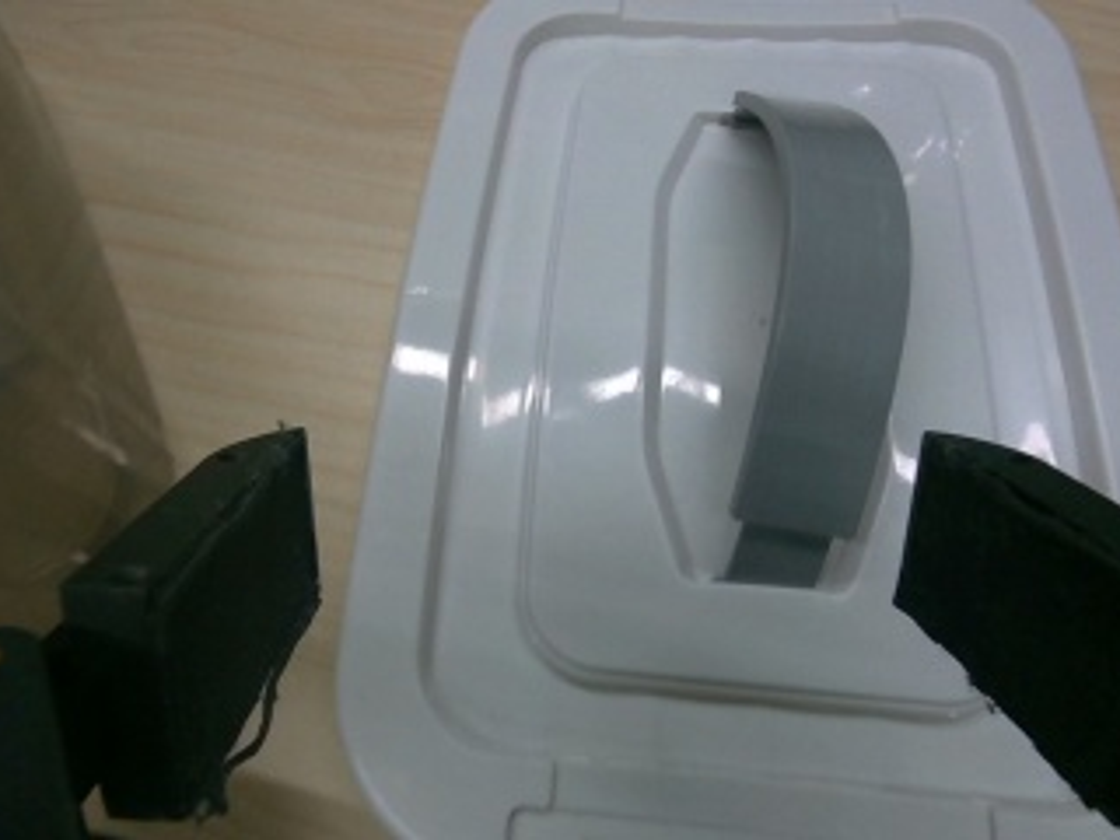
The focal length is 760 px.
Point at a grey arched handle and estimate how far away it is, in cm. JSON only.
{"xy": [827, 379], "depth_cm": 13.7}
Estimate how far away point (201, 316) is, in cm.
19.9
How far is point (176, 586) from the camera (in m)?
0.065
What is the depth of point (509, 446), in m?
0.170
